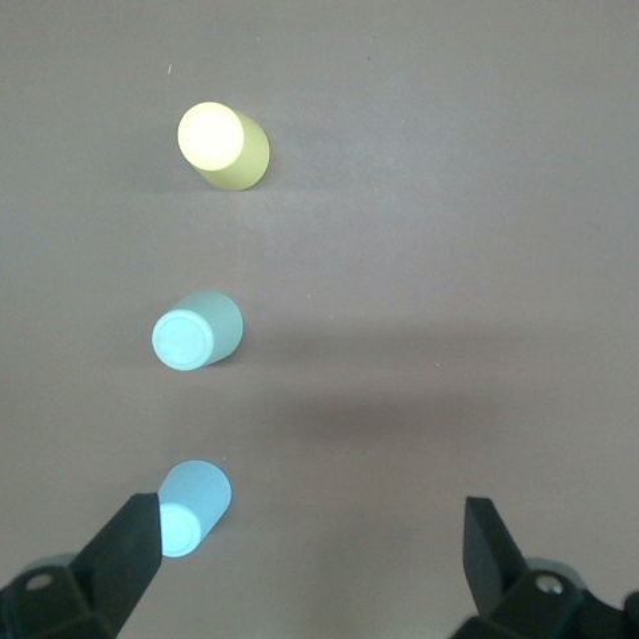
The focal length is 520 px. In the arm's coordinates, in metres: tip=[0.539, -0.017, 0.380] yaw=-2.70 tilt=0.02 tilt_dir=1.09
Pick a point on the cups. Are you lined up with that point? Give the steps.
Cups: pixel (197, 334)
Spot straight below the gripper: (343, 332)
Gap right in the image ≈ -0.127 m
Gap up in the image ≈ 0.012 m
Image right, in the arm's axes = (cos(yaw), sin(yaw)) = (cos(-2.70), sin(-2.70)) = (-0.904, -0.427)
Image up, in the arm's axes = (-sin(yaw), cos(yaw)) = (0.427, -0.904)
Move = gap right × image right + gap up × image up = -0.127 × (-0.904, -0.427) + 0.012 × (0.427, -0.904) = (0.120, 0.043) m
New position = tip + move = (0.539, -0.017) + (0.120, 0.043) = (0.659, 0.026) m
Length of the move = √(0.120² + 0.043²) = 0.127 m
Lined up (within 0.02 m)? 0.127 ≥ 0.02, so no
